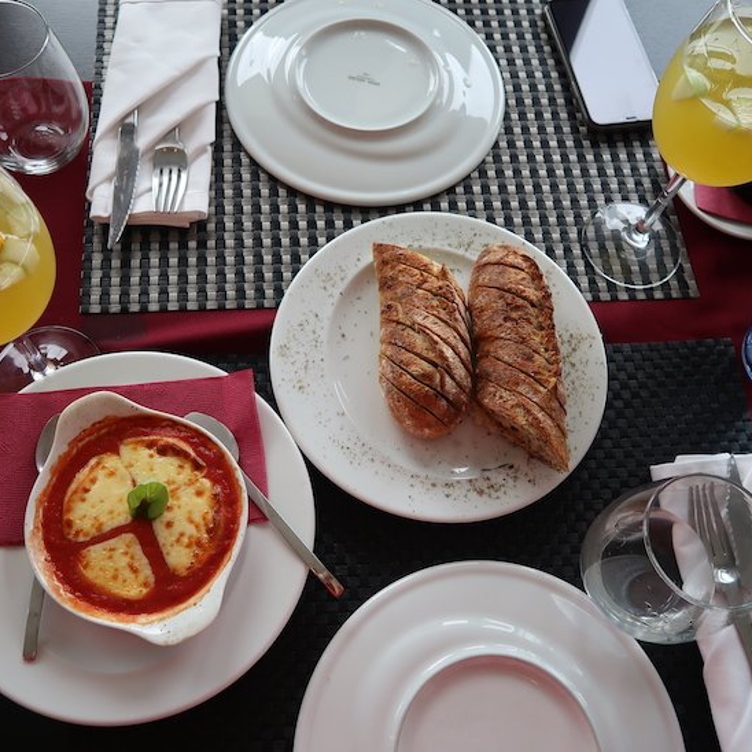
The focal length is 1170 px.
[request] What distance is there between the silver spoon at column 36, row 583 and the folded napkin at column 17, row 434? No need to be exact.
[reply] ~101 mm.
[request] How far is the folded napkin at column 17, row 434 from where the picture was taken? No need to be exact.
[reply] ~760 mm.
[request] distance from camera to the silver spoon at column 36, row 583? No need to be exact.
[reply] ~718 mm.
